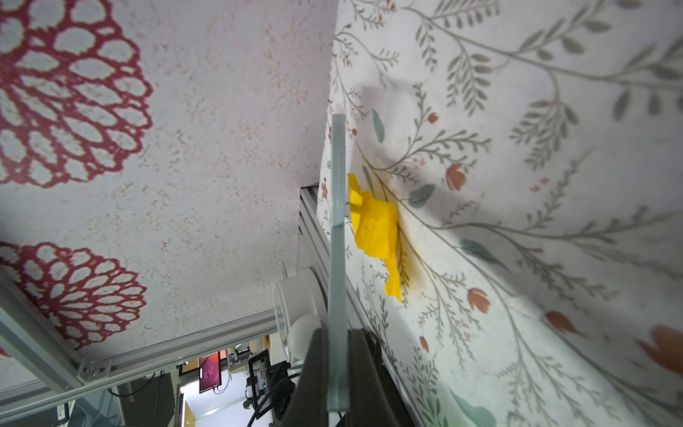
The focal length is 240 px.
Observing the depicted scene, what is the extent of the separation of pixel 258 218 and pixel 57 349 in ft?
1.065

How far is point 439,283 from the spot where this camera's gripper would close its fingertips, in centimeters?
7.3

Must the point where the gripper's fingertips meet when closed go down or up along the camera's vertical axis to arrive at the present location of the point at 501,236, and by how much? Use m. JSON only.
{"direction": "up", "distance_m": 0.039}

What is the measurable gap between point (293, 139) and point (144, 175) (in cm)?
18.1

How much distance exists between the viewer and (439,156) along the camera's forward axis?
12.6cm

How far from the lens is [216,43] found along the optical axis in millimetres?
243

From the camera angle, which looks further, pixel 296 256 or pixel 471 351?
pixel 296 256

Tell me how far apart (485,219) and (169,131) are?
1.032ft

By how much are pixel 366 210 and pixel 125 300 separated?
41.5 centimetres

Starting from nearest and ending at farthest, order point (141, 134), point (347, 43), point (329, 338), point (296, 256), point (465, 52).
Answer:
point (329, 338) < point (465, 52) < point (347, 43) < point (141, 134) < point (296, 256)

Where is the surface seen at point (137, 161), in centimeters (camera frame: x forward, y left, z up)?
(27.2, 22.9, 5.0)

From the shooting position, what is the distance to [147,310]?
0.389m

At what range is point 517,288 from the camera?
9.8cm

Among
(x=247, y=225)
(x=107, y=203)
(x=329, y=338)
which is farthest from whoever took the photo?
(x=247, y=225)

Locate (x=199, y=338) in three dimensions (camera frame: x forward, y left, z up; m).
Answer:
(0.454, 0.266, -0.232)

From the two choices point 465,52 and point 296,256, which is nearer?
point 465,52

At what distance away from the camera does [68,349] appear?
35.7 centimetres

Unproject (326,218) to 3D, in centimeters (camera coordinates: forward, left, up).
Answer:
(28.9, 1.6, -1.2)

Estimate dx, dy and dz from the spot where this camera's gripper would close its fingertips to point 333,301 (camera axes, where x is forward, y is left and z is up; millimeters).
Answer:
(5, 1, 14)

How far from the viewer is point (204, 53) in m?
0.244

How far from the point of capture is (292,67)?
0.926 ft

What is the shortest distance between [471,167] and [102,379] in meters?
0.601

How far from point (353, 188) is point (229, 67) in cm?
20.2

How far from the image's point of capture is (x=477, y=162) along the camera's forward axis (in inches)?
4.25

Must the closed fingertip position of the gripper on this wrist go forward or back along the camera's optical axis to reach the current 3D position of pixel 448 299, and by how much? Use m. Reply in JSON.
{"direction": "forward", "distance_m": 0.038}

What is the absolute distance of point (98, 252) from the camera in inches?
12.11

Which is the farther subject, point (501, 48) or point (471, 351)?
point (471, 351)
